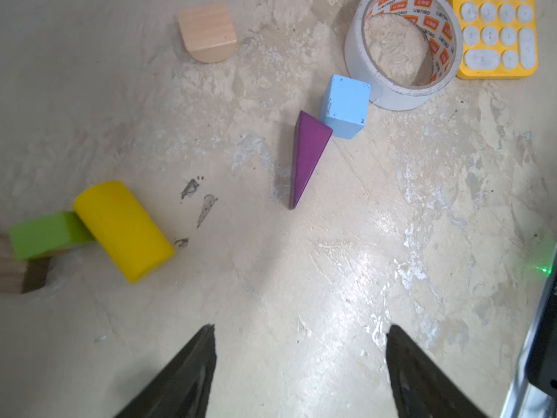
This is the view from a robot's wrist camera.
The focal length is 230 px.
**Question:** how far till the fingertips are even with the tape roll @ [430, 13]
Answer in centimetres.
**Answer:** About 17.3 centimetres.

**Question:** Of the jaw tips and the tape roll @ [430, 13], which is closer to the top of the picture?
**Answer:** The tape roll @ [430, 13] is closer to the top edge than the jaw tips.

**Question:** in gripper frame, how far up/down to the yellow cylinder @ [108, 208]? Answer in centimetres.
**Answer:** You'd move 2.5 centimetres up.

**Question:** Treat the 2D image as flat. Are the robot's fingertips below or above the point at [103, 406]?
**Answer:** The robot's fingertips appear above the point at [103, 406] in the 2D image.

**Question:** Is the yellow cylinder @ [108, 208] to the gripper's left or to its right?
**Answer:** left

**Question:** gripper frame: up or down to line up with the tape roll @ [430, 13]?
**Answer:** For pointing at the tape roll @ [430, 13], the required vertical shift in the gripper's frame is up.

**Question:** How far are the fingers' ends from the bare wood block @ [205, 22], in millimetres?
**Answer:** Approximately 194 millimetres.

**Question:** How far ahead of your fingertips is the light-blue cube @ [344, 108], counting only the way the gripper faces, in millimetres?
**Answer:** 107 millimetres.

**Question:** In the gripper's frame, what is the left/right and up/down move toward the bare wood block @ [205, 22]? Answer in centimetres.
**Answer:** It's 6.7 centimetres left and 12.0 centimetres up in the gripper's frame.

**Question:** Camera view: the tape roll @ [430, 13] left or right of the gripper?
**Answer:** Hmm, right.

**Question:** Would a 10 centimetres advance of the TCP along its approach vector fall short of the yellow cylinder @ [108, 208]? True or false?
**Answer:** false

